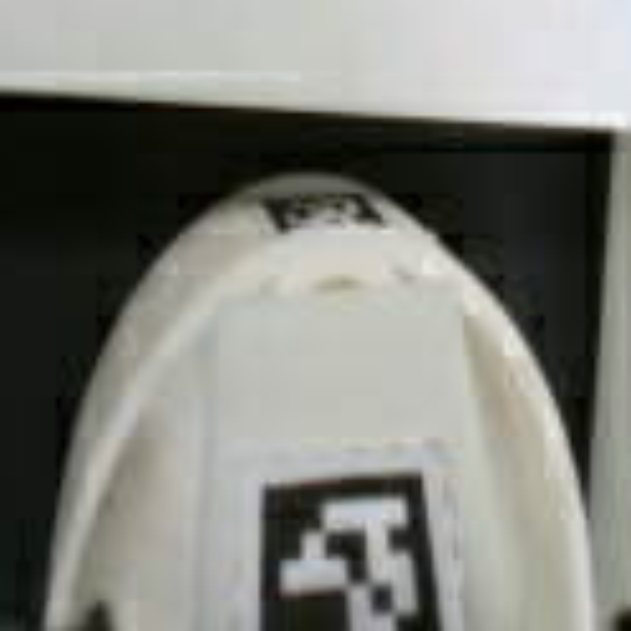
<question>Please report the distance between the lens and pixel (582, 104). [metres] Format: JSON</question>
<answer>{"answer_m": 0.138}</answer>
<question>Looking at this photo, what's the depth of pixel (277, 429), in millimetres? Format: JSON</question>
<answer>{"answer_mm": 116}</answer>
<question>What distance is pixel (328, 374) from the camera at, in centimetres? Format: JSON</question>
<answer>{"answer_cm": 12.0}</answer>
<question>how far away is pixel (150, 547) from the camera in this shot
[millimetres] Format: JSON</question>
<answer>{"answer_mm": 157}</answer>
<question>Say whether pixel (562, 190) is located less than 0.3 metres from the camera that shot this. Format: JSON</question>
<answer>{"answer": true}</answer>
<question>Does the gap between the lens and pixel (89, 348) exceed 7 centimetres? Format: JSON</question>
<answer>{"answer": true}</answer>
